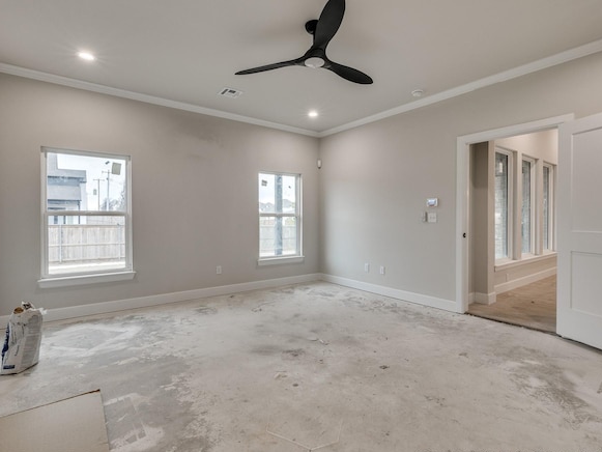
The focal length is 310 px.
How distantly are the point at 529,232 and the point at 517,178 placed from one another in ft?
4.55

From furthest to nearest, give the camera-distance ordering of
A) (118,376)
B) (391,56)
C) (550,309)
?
(550,309)
(391,56)
(118,376)

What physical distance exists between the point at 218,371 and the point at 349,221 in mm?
3515

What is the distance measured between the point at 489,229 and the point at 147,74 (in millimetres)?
4817

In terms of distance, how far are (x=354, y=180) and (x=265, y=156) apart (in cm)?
158

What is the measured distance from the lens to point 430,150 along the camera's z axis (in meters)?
4.25

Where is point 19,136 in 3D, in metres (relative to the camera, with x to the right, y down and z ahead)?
(-3.10, -0.99, 3.40)

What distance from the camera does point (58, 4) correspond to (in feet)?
7.69

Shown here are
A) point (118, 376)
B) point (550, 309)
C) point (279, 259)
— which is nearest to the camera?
point (118, 376)

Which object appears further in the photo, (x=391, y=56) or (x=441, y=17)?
(x=391, y=56)

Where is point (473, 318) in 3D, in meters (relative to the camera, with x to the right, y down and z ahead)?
(2.05, 1.11, 3.75)

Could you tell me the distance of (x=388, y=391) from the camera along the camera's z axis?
220 centimetres

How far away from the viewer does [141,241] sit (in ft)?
13.6

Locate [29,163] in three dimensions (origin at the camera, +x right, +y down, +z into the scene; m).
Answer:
(-3.03, -0.70, 3.45)

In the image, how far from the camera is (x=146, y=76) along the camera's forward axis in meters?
3.54

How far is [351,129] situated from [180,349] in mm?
4231

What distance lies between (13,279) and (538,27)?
18.6 ft

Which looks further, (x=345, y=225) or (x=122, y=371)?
(x=345, y=225)

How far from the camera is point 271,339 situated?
3125 millimetres

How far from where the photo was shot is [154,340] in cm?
306

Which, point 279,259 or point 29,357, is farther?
point 279,259

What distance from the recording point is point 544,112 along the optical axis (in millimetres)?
3222

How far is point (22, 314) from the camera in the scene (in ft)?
8.10
